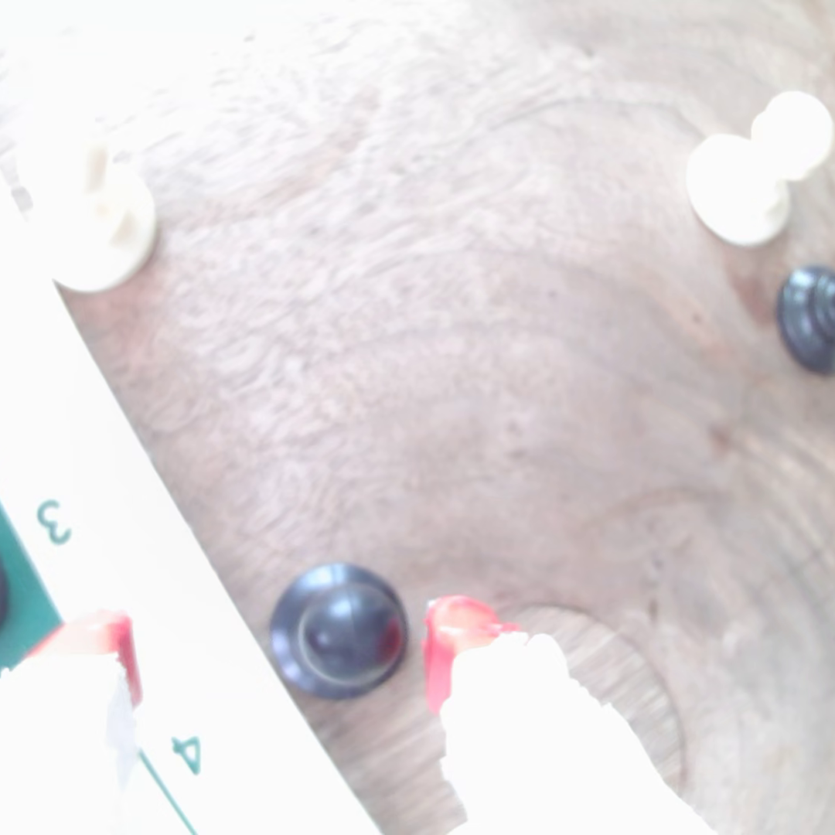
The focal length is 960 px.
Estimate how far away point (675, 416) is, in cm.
14.2
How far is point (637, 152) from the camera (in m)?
0.15
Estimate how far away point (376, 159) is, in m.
0.15
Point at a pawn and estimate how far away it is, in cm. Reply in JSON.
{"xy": [339, 625], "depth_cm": 10.7}
